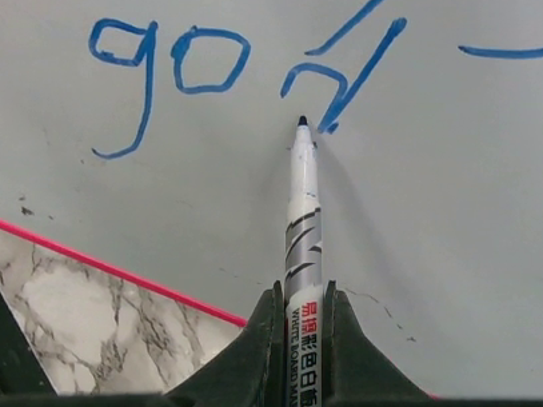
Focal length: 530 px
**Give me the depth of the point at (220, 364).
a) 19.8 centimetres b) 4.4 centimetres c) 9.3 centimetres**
c

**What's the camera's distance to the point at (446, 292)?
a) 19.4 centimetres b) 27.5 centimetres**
a

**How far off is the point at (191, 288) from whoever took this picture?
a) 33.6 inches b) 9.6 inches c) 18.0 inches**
b

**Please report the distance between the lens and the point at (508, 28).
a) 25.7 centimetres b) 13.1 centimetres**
b

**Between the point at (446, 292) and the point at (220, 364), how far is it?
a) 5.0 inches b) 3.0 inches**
a

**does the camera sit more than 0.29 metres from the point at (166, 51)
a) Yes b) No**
b

